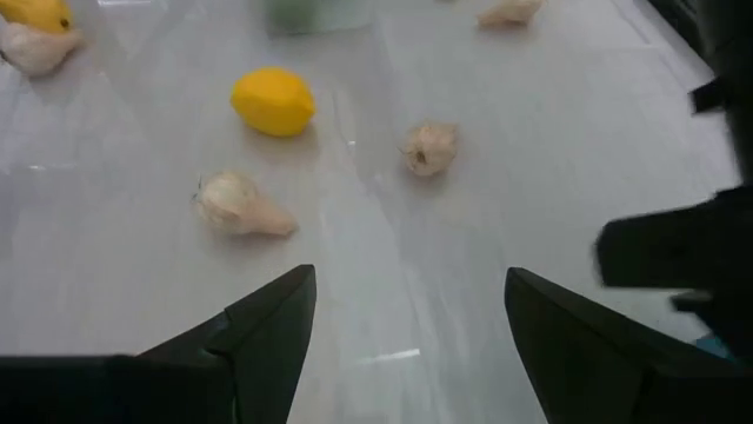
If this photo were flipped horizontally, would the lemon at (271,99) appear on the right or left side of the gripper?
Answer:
Right.
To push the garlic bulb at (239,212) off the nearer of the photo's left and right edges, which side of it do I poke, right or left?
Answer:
Right.
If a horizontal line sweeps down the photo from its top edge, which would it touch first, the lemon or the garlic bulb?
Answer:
The lemon.
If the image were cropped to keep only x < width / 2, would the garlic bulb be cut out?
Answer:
No.
